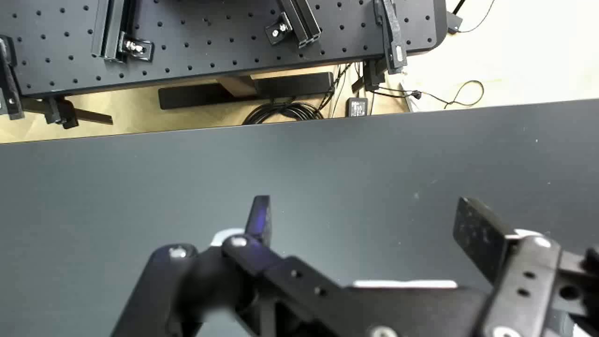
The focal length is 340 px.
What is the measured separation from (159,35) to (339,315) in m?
0.48

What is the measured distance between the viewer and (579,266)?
111mm

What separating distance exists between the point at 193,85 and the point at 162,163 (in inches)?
30.95

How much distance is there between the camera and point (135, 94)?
1210 mm

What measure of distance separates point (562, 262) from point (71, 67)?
54.5 cm

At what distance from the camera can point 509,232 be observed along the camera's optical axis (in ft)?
0.41

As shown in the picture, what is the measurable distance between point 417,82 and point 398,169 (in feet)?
2.54

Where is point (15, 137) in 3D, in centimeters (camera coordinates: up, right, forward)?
(11.7, -100.5, 120.7)

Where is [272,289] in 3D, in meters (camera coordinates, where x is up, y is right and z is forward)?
(-0.031, -0.007, 0.088)

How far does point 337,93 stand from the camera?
120.9 cm

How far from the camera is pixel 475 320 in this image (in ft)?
0.27

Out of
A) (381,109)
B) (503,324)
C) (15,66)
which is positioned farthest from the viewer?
(381,109)

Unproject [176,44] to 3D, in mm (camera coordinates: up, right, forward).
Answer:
(168, -167, 459)

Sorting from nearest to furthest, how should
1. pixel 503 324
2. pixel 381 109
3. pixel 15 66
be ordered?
1. pixel 503 324
2. pixel 15 66
3. pixel 381 109

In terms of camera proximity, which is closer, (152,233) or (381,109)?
(152,233)

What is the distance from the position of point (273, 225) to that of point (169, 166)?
0.17m

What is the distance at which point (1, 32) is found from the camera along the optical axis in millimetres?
446

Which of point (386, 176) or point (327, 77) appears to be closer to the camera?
point (386, 176)

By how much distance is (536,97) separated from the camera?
115.9 cm

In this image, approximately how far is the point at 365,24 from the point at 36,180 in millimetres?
499

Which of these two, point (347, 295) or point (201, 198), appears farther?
point (201, 198)

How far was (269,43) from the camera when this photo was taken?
0.47 metres

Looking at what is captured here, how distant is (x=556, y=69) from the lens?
3.786 ft
